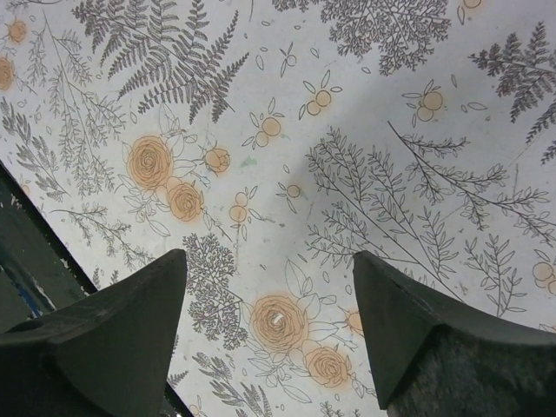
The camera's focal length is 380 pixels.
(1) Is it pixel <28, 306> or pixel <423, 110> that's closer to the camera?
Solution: Pixel <423, 110>
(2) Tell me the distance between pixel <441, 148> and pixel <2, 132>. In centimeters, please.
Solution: Roughly 35.8 cm
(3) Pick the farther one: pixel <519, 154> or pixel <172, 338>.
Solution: Pixel <519, 154>
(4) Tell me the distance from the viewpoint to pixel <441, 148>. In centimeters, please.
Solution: Roughly 20.7 cm
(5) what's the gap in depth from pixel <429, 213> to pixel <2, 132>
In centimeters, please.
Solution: Roughly 11.7 cm
